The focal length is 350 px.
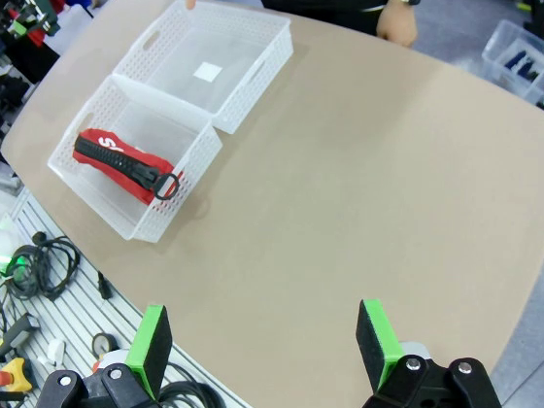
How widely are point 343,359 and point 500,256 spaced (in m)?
0.246

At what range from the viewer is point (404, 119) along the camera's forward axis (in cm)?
49.3

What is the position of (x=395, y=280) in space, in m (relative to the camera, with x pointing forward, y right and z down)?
(0.424, 0.158, 0.096)

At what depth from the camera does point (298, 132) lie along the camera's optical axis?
53.3 cm

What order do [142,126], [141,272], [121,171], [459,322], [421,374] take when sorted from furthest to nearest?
[142,126] → [141,272] → [121,171] → [459,322] → [421,374]

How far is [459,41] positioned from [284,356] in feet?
5.940

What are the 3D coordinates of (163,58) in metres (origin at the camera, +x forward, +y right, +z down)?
(0.676, -0.225, -0.307)

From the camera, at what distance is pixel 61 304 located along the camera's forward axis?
0.715 metres

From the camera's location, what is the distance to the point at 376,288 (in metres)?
0.427

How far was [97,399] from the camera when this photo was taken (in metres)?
0.083

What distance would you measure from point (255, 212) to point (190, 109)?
0.184m

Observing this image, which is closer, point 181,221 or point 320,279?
point 320,279

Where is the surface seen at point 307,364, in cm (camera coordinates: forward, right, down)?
(41.7, 4.6, 20.4)

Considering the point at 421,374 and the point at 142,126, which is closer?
the point at 421,374

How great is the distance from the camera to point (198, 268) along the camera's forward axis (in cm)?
50.1

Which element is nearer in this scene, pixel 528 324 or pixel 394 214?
pixel 394 214

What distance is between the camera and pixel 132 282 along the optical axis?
524 millimetres

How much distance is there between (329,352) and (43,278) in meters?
0.727

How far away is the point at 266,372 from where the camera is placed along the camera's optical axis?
426mm

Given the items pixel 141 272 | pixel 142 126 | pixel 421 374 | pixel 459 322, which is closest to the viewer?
pixel 421 374

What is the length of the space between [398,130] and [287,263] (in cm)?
25.1

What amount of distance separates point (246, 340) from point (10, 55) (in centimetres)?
196.7

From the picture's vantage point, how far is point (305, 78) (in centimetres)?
56.6
